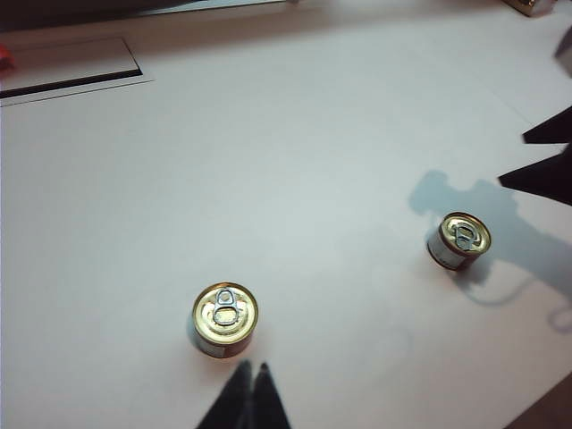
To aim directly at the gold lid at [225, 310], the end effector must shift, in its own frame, down.
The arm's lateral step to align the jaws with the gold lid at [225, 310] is 4.7 cm left.
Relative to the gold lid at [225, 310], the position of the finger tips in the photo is lower.
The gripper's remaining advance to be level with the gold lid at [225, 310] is 18.4 cm.
